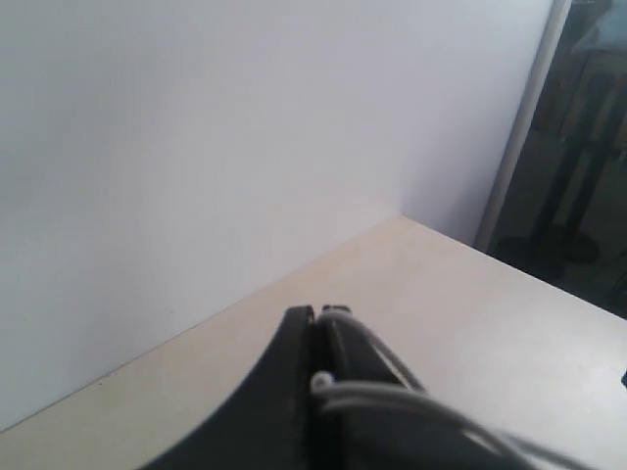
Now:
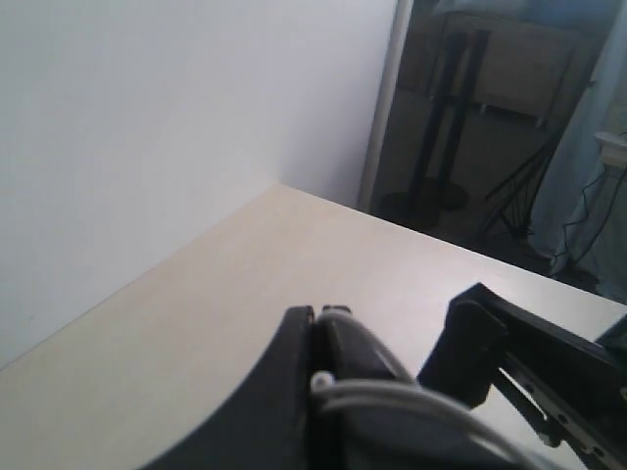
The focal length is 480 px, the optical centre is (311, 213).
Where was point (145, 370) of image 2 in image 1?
hidden
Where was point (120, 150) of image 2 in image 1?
[264, 171]
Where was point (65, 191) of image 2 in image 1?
[216, 204]
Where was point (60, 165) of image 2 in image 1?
[215, 181]
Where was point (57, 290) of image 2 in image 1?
[196, 292]
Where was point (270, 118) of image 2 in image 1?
[399, 151]
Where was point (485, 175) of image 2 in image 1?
[621, 229]
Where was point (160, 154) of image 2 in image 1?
[297, 177]
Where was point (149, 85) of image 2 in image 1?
[297, 114]
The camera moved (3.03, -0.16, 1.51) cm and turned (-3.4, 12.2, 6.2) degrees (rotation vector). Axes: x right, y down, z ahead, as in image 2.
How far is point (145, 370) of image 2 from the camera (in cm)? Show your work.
Same point in image 1: hidden, so can't triangulate
Depth by eye ≈ 56.6 cm
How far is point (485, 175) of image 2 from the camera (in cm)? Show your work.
Same point in image 1: (621, 229)
Lens distortion: small
Corrected for the turn = (621, 229) rotated by (3.4, -12.2, -6.2) degrees = (491, 175)
Parallax in x = 491 - 485 = 6 px, too small to triangulate
Depth by eye ≈ 301.7 cm
